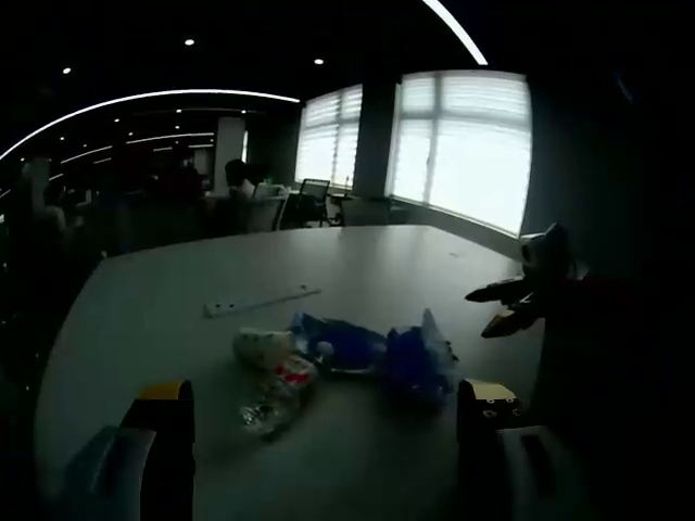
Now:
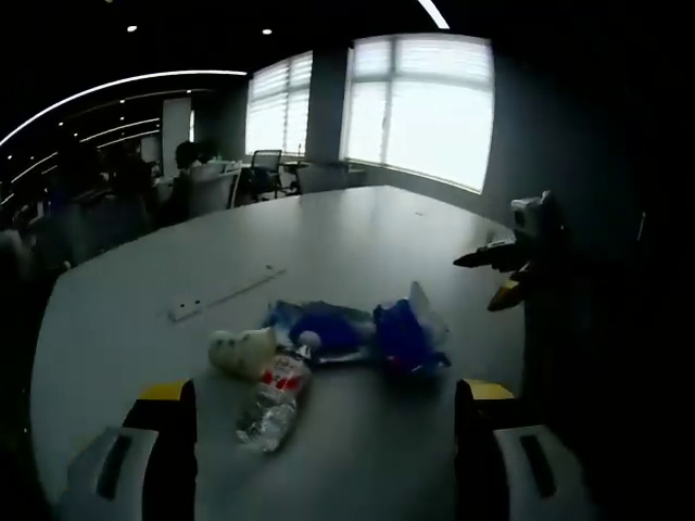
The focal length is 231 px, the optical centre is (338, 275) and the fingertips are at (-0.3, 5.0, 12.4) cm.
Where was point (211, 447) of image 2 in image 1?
[216, 425]
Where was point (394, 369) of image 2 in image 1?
[398, 385]
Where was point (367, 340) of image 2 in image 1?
[378, 358]
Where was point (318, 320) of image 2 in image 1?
[336, 335]
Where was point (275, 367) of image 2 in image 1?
[288, 363]
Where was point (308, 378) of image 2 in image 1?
[315, 377]
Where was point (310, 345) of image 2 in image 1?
[323, 353]
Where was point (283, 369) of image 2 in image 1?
[295, 366]
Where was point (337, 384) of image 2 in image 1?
[343, 392]
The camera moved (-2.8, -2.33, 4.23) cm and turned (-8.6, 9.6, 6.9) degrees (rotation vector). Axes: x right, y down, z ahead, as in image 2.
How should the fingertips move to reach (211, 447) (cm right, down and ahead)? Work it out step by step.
In image 1: (216, 425)
Lens distortion: too large to triangulate
Estimated depth ≈ 19.2 cm
Right of the camera ≈ -15.7 cm
Down from the camera ≈ 21.2 cm
From the fingertips = (right, down, depth) − fingertips = (-15.7, 21.2, 19.2) − (-0.3, 5.0, 12.4) = (-15.4, 16.2, 6.8) cm
Would the fingertips close on that exact spot? no
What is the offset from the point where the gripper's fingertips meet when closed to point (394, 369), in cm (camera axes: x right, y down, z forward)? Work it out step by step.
In image 1: (398, 385)
Lens distortion: too large to triangulate
Estimated depth ≈ 30.0 cm
Right of the camera ≈ 8.0 cm
Down from the camera ≈ 13.3 cm
From the fingertips = (right, down, depth) − fingertips = (8.0, 13.3, 30.0) − (-0.3, 5.0, 12.4) = (8.3, 8.3, 17.6) cm
Would the fingertips close on that exact spot? no
